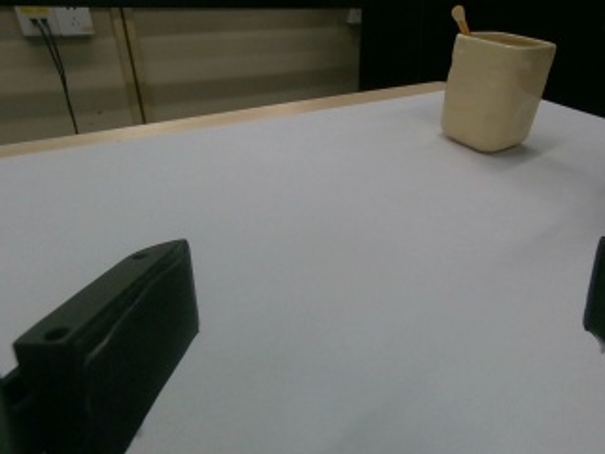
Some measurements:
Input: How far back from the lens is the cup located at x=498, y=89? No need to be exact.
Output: About 0.40 m
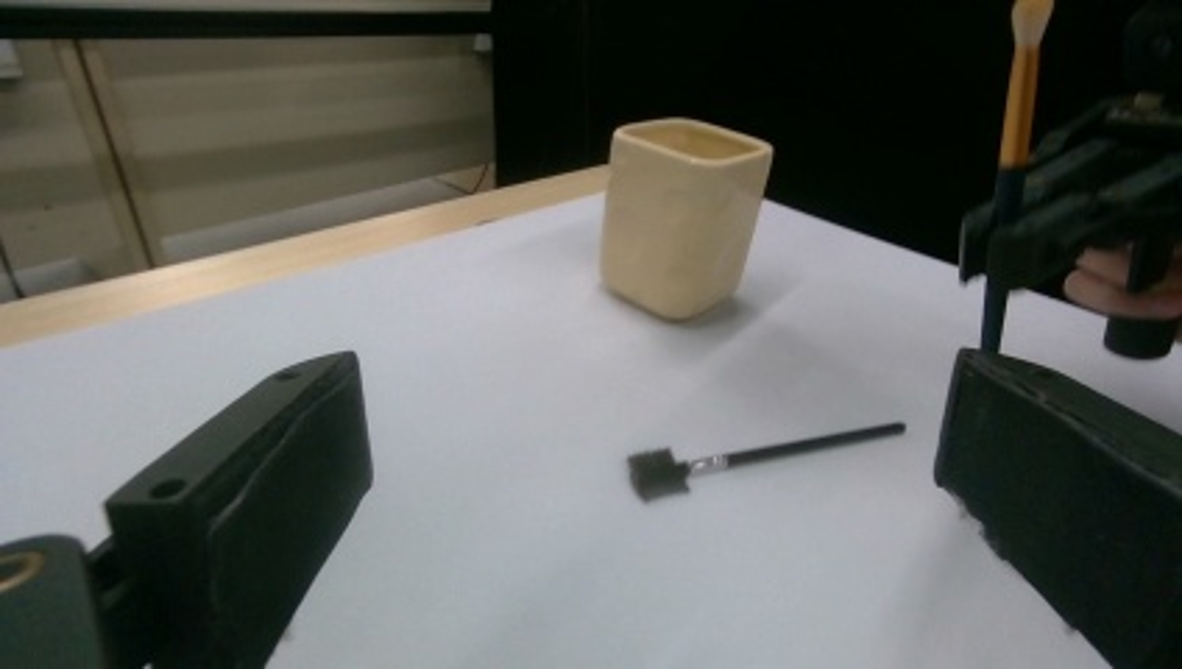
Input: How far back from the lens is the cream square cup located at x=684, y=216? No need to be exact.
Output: About 0.36 m
